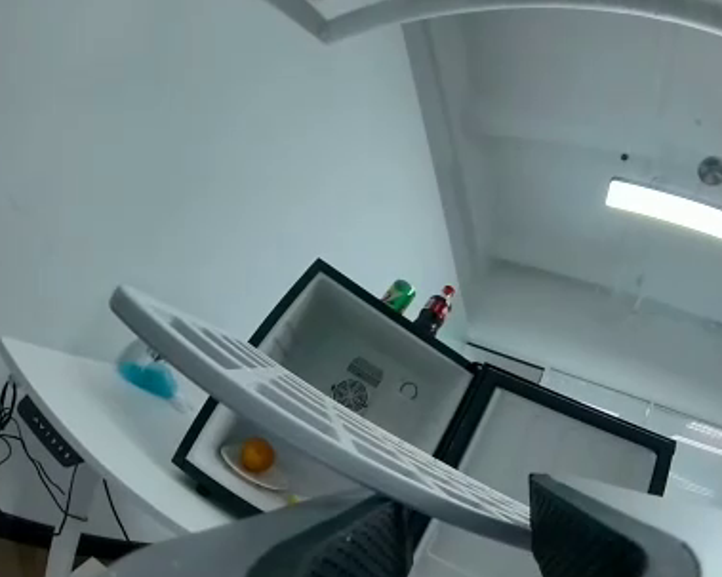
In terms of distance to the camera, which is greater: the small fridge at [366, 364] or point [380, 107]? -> Point [380, 107].
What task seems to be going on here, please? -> Moving a rack into or out of a small fridge
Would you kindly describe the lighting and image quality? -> Cool indoor lighting, slightly soft and blurry
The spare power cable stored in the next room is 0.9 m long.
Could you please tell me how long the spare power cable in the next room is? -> 0.9 m
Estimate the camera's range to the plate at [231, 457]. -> About 0.51 meters.
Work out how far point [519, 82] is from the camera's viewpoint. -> About 1.59 meters.
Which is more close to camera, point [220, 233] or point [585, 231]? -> Point [220, 233].
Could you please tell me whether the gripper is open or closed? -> The gripper looks closed on the white lattice rack, with its jaws still apart around it.
